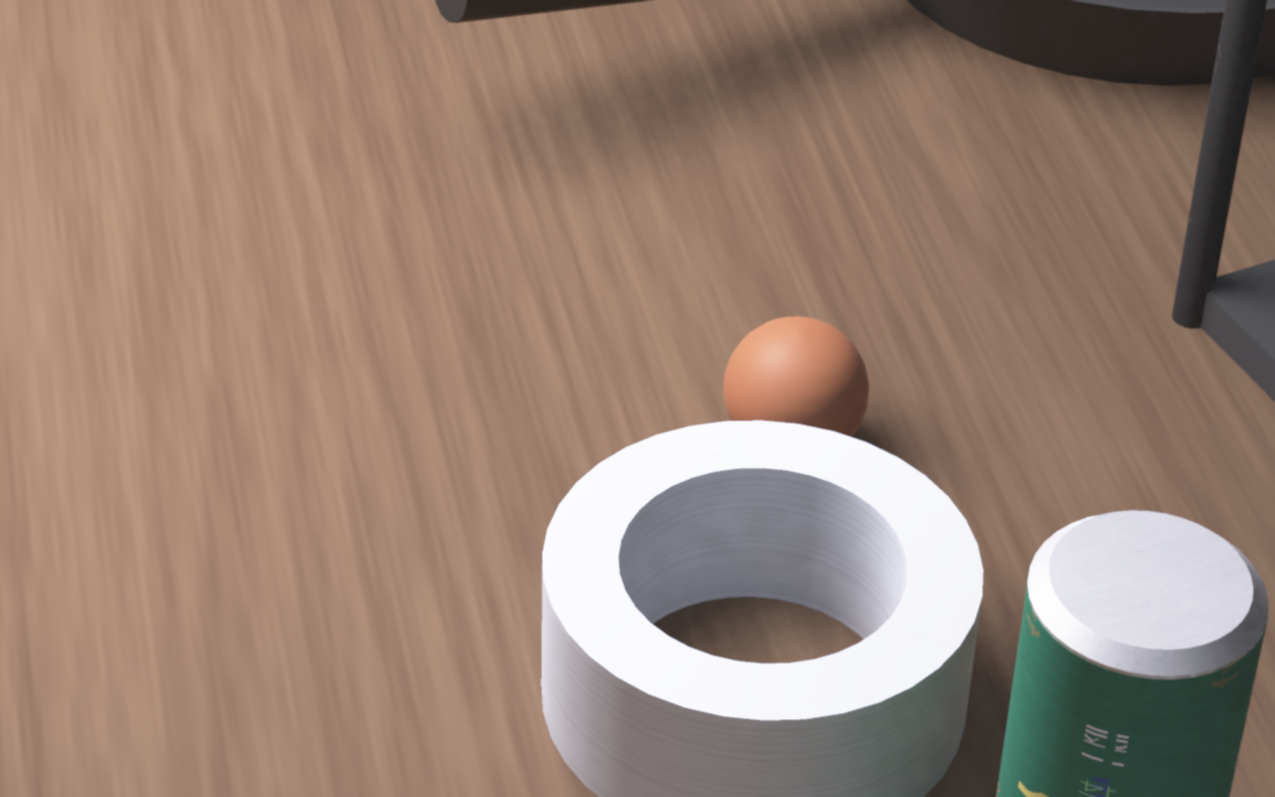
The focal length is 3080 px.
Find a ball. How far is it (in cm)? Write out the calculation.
Position in the image: (797, 377)
Opposite edges: (728, 363), (868, 382)
Apparent size = sqrt((868 - 728)^2 + (382 - 363)^2) = 141 px
True size: about 4.1 cm
Depth = focal length * true size / apparent size = 3080 * 4.1 / 141 = 89.6 cm
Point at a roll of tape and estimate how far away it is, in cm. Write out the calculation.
Position in the image: (760, 542)
Opposite edges: (542, 609), (979, 609)
Apparent size = 979 - 542 = 437 px
True size: about 11.3 cm
Depth = focal length * true size / apparent size = 3080 * 11.3 / 437 = 79.6 cm
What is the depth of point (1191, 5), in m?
1.107
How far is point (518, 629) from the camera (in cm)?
85.5
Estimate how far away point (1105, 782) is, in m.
0.685
